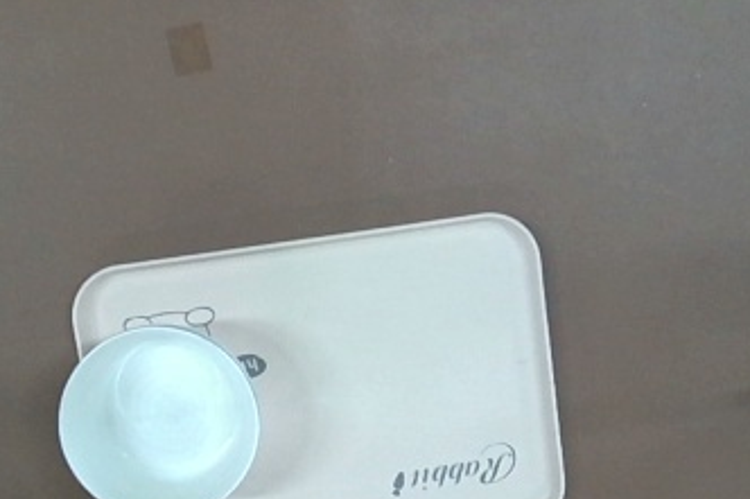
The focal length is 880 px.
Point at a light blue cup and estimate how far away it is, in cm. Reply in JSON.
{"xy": [159, 405], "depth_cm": 56.6}
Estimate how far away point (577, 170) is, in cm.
57.8
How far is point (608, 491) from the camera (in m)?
0.608
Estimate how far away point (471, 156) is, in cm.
57.3
